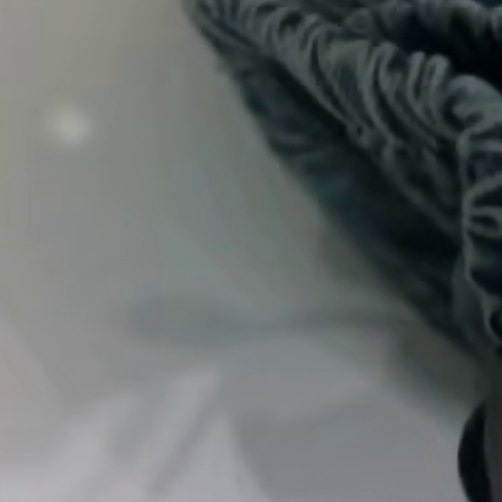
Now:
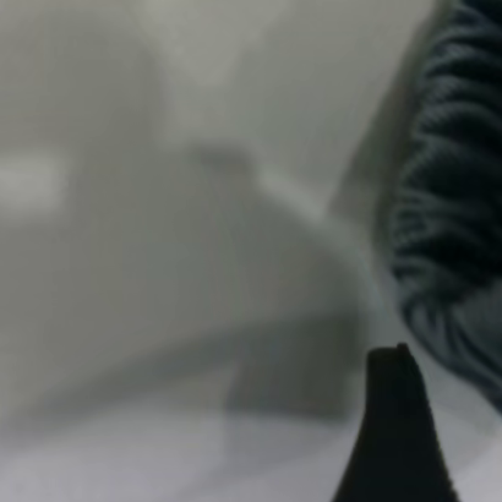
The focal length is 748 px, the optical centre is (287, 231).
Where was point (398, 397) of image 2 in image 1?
on the gripper
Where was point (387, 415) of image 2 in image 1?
on the gripper
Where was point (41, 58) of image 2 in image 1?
out of view
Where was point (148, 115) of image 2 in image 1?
out of view
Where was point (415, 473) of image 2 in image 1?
on the gripper
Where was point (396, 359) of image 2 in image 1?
on the gripper
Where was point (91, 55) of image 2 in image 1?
out of view
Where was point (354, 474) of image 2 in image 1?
on the gripper
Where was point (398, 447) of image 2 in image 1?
on the gripper
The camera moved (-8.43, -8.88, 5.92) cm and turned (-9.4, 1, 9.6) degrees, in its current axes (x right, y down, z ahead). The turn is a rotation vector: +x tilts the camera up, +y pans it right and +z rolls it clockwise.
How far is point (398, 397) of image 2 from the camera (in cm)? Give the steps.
In image 1: it moves with the camera, so can't triangulate
Depth by eye ≈ 10.7 cm
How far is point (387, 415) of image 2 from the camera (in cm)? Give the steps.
In image 1: it moves with the camera, so can't triangulate
Depth by eye ≈ 10.2 cm
